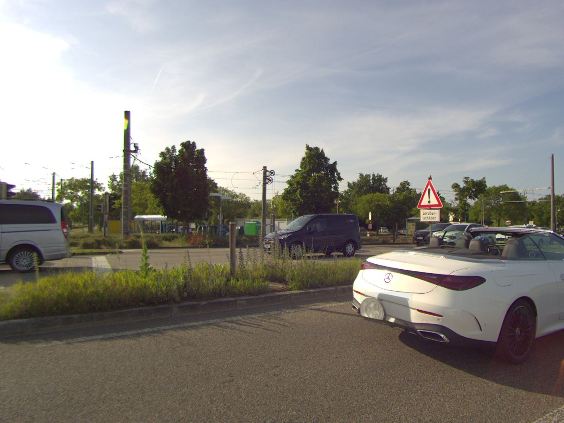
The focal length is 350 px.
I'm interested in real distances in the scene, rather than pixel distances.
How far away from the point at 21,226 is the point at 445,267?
34.3 feet

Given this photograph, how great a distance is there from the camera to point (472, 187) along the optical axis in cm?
3688

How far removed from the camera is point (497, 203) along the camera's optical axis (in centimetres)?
6566

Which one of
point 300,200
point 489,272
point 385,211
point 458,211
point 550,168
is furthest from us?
point 550,168

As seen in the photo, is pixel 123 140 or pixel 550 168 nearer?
pixel 123 140

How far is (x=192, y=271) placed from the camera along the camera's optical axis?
5770mm

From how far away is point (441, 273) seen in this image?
3172 mm

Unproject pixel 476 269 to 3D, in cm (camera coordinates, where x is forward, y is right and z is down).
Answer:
(342, 195, 56)

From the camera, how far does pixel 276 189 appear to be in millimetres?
77652

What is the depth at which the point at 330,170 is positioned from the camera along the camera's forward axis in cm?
3177

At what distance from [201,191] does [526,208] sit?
240 ft

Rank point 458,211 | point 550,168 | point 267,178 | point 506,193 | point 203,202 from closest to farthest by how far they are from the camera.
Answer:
point 203,202 → point 267,178 → point 458,211 → point 550,168 → point 506,193

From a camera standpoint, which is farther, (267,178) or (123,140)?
(267,178)

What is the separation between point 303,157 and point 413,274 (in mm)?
29846

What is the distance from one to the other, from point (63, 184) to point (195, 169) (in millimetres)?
36855

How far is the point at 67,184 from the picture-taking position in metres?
56.3

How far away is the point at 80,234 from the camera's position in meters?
10.3

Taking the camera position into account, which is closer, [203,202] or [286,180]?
[286,180]

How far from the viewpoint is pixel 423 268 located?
10.6 feet

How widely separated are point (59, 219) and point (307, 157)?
907 inches

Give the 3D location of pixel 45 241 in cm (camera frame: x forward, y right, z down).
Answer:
(989, -656, 81)

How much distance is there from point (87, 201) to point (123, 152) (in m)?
34.0

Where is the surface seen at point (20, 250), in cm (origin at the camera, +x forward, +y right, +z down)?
(944, -689, 99)
